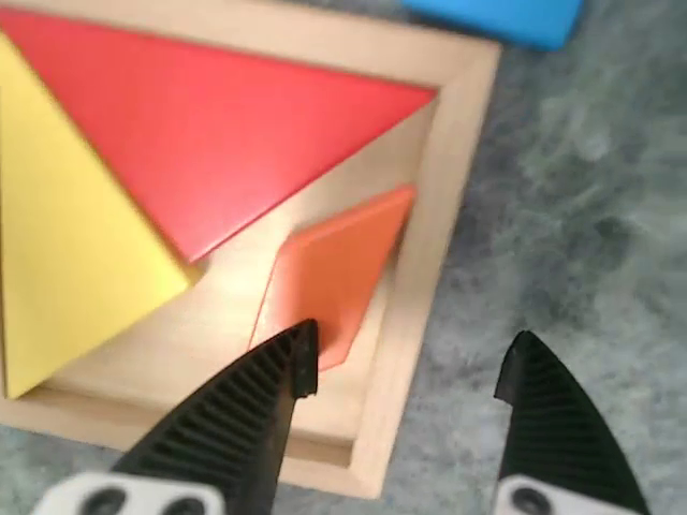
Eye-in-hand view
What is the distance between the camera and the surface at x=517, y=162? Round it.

4 in

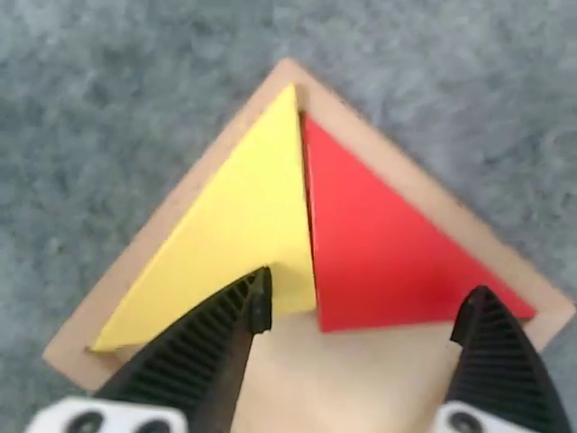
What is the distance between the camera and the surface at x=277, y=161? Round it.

5 in

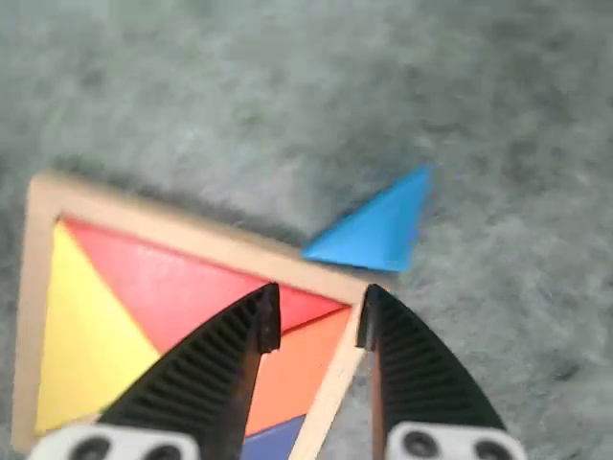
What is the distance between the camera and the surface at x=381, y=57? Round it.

5 in

